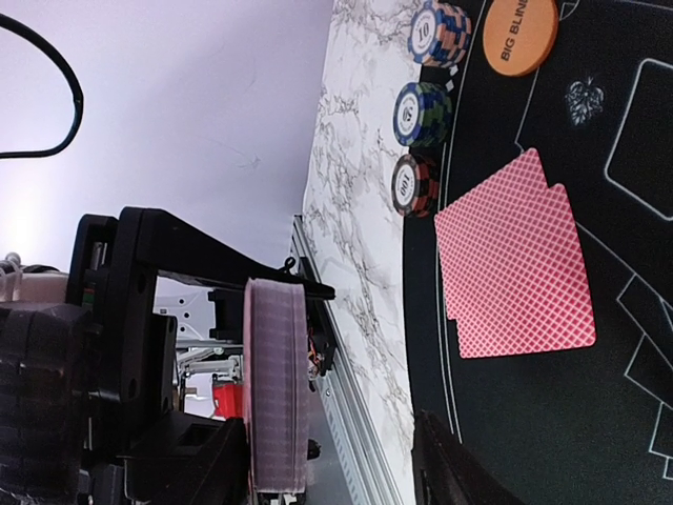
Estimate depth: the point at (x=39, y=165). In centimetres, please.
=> 51.1 cm
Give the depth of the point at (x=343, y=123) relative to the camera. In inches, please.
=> 15.7 in
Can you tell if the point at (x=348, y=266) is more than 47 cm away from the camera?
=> no
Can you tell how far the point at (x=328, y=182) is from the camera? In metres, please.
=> 0.456 m
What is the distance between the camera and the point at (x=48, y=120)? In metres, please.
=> 0.471 m
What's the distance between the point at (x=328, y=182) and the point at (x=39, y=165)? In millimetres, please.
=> 542 mm
